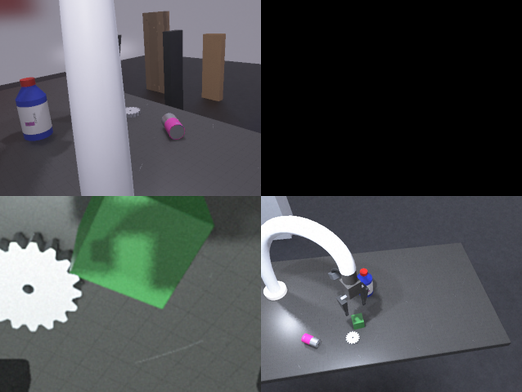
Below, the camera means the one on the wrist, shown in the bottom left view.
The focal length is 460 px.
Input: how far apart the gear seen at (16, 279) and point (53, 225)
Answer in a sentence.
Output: It comes to 3.1 centimeters.
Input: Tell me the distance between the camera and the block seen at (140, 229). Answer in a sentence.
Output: It's 17.3 centimeters away.
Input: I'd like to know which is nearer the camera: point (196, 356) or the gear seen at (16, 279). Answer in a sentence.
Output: That would be the gear seen at (16, 279).
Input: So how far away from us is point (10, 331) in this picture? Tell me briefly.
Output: Depth: 25.2 centimeters.
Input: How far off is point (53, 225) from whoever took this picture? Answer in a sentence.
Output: It's about 21.6 centimeters away.
